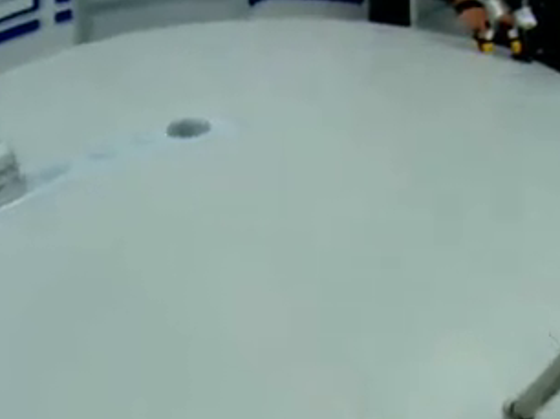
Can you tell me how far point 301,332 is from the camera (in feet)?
0.567

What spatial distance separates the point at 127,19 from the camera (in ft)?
2.465

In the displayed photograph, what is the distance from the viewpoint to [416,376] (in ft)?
0.504

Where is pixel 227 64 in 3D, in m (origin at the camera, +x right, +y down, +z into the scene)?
(-0.081, -0.202, 0.518)

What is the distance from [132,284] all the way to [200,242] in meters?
0.047

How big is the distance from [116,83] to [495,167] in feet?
1.486

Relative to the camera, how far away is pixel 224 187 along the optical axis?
267mm

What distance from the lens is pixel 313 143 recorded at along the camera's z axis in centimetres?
32.9

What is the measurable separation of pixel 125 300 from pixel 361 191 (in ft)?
0.569

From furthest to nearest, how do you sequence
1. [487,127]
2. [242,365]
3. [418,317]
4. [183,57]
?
[183,57], [487,127], [418,317], [242,365]

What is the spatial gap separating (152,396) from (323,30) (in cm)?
85.0

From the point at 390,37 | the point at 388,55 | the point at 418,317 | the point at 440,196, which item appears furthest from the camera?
the point at 390,37

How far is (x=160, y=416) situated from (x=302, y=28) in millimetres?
850

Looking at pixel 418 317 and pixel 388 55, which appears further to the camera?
pixel 388 55

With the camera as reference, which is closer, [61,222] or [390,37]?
[61,222]

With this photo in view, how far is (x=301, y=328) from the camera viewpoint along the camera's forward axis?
0.574ft

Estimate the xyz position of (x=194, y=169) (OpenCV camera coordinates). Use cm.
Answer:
(-6.4, -3.1, 28.5)

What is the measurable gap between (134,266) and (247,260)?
0.064 m

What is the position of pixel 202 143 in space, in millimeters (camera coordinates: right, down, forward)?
(-66, -55, 317)

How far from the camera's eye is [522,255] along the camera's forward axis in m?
0.229

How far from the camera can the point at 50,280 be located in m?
0.192

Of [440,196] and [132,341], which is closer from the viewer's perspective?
[132,341]

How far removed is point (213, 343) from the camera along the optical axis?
0.546 ft
